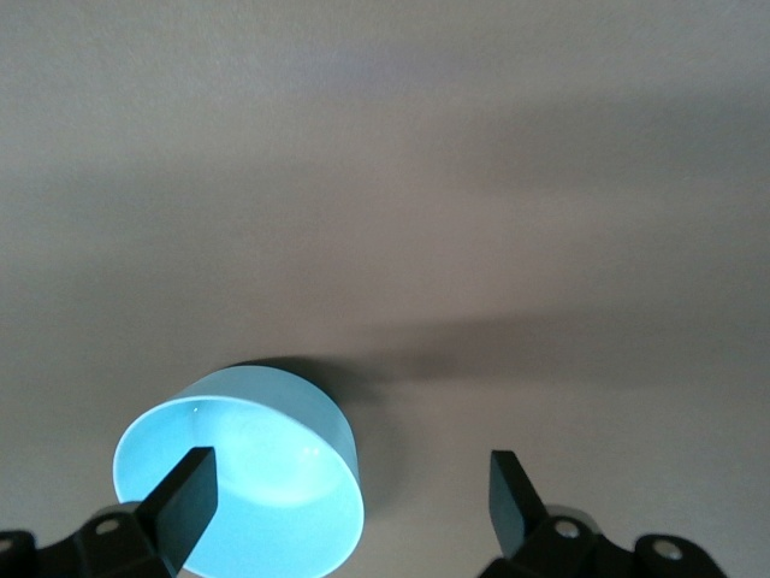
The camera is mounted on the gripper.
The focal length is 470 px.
the blue bowl at (260, 475) offset left or right of the gripper	left by 6.1 cm
gripper line to the blue bowl at (260, 475), vertical (wrist cam)	down by 5.5 cm
forward distance from fingertips along the gripper's pointing direction to the blue bowl at (260, 475)	9.3 cm
